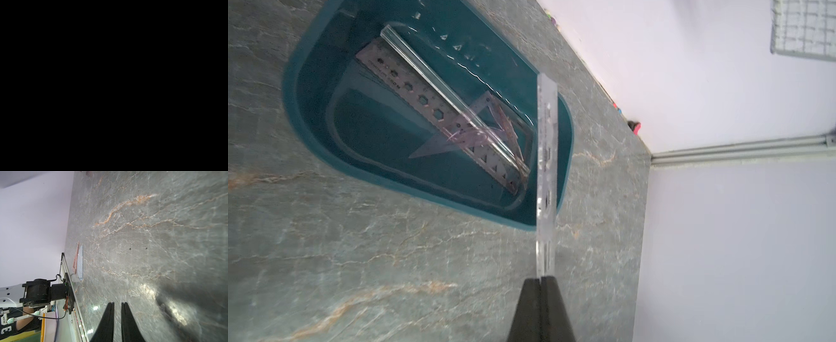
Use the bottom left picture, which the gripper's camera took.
[INFO] measured depth of the point at 177,207 (cm): 8.8
[INFO] the point at 78,306 depth (from camera) (cm): 32.2
[INFO] less depth (the point at 93,301 vs the point at 34,271): point at 93,301
[INFO] the point at 165,301 distance to camera (cm): 9.4
